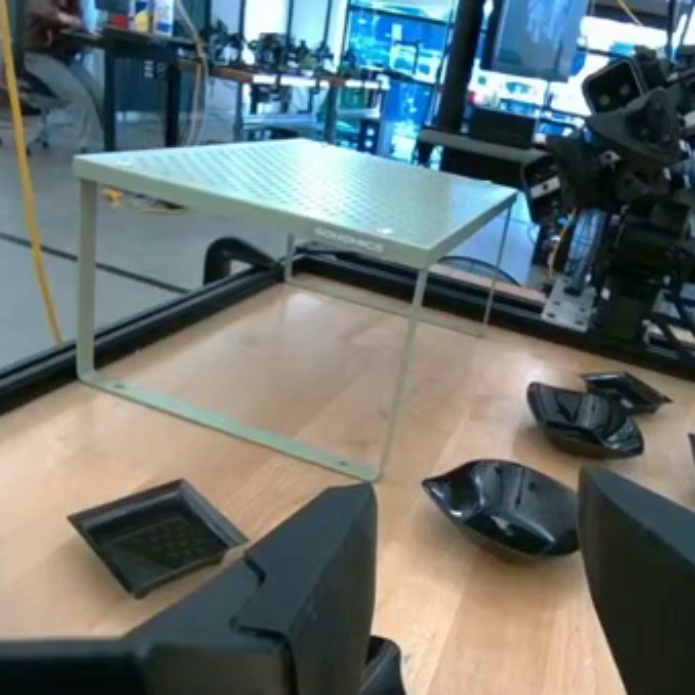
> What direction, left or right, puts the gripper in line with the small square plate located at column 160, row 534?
left
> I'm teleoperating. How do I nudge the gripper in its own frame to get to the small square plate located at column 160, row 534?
left: 13.3 cm / down: 12.9 cm / forward: 18.3 cm
